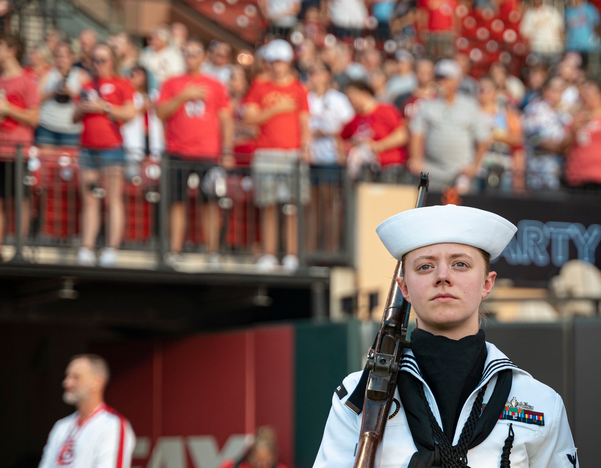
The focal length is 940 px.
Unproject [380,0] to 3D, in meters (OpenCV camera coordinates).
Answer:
(1.35, -3.95, 15.88)

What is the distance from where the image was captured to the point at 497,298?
9.09 m

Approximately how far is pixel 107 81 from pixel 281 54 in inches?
71.2

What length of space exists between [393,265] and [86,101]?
3612 mm

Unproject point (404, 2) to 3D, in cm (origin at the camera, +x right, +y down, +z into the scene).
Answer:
(175, -391, 1587)

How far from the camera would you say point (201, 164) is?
960cm

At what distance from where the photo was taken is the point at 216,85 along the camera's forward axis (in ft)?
30.9

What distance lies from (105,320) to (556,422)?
880 cm

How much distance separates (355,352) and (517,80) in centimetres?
764

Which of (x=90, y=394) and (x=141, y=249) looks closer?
(x=90, y=394)

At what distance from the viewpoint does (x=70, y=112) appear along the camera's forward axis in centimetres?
923

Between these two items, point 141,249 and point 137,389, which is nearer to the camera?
point 141,249

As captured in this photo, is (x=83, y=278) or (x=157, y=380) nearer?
(x=83, y=278)

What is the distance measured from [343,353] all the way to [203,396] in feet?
10.2

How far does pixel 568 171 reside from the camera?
11117mm

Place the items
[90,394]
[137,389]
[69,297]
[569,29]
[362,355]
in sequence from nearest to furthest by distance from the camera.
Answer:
[90,394] → [362,355] → [69,297] → [137,389] → [569,29]

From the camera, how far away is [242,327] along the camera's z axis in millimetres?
11688

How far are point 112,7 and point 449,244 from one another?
14340 millimetres

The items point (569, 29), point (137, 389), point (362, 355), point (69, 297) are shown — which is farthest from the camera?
point (569, 29)

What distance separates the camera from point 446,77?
10.2m

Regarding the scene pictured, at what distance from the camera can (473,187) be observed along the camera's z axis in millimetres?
10281

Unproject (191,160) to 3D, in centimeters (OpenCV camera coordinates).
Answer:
(-111, -75, 956)

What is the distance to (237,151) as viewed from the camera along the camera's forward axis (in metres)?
10.2
